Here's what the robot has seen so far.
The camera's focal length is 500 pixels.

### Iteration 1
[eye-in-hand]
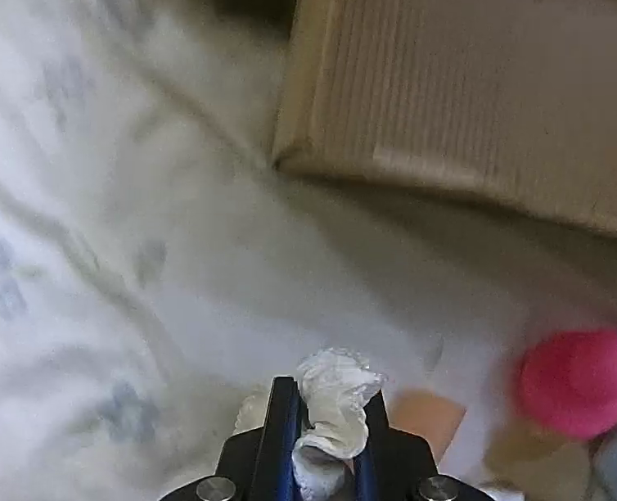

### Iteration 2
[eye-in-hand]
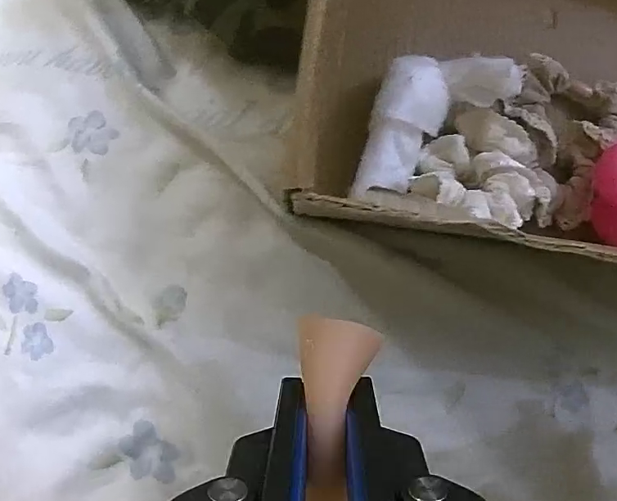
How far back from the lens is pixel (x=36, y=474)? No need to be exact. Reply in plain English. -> I'd say 6 inches.
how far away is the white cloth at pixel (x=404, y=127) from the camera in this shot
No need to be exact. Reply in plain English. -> About 7 inches from the camera.
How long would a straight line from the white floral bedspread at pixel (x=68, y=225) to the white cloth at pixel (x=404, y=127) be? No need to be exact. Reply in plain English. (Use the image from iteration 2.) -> I'd say 5 inches.
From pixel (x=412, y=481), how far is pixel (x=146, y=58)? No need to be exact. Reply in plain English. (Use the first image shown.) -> Roughly 7 inches in a straight line.
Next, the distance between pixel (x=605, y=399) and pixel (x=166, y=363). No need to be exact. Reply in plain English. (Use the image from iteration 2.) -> Around 7 inches.
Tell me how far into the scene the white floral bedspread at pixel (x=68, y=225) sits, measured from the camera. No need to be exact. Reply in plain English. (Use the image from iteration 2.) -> Somewhere near 7 inches.
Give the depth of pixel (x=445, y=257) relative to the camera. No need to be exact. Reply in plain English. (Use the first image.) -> The depth is 7 inches.
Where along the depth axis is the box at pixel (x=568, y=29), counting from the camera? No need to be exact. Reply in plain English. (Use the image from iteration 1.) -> Around 8 inches.
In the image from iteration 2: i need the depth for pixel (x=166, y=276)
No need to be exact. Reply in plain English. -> 7 inches, roughly.
